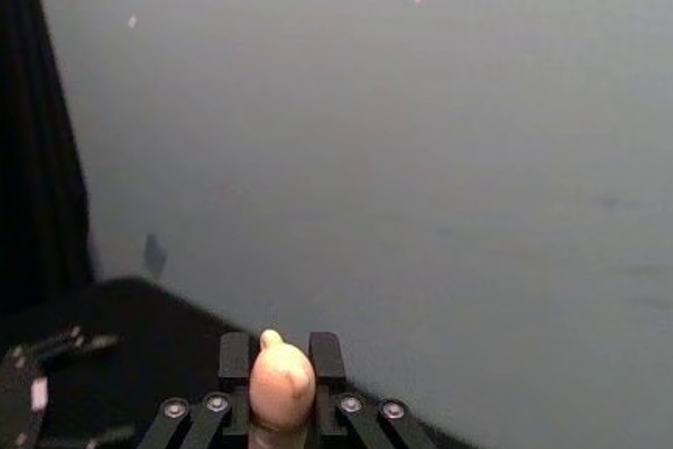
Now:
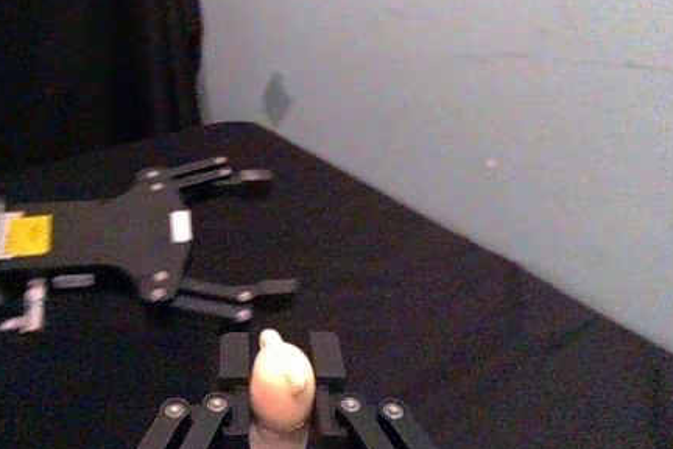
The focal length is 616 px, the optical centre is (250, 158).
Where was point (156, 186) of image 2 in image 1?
[20, 361]
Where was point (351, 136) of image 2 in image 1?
[216, 284]
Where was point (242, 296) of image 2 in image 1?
[89, 448]
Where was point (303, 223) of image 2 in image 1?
[174, 370]
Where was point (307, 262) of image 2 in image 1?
hidden
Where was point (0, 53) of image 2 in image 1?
out of view
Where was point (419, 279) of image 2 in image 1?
hidden
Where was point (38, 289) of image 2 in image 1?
out of view
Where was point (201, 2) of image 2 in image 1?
[84, 172]
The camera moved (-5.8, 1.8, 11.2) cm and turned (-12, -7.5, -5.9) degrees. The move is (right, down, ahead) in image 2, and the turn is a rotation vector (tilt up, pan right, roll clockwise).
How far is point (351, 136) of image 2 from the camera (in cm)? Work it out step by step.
Same point in image 1: (216, 284)
Lens distortion: small
With the camera's turn undone = (216, 284) rotated by (12, 7.5, 5.9) degrees = (291, 153)
Disparity in x = 291 - 351 = -60 px
Pixels from centre = 291 - 250 = 41 px
Depth = (focal length · move right - pixels from centre · move ahead) / disparity = (616 · (-5.8) - 41 · 11.2) / (-60) = (-3572.8 - 459.2) / (-60) = -4032 / (-60) = 67.2 cm
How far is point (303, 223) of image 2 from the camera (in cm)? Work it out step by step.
Same point in image 1: (174, 370)
Lens distortion: small
With the camera's turn undone = (174, 370) rotated by (12, 7.5, 5.9) degrees = (243, 228)
Disparity in x = 243 - 303 = -60 px
Pixels from centre = 243 - 250 = -7 px
Depth = (focal length · move right - pixels from centre · move ahead) / disparity = (616 · (-5.8) - (-7) · 11.2) / (-60) = (-3572.8 - (-78.4)) / (-60) = -3494.4 / (-60) = 58.2 cm
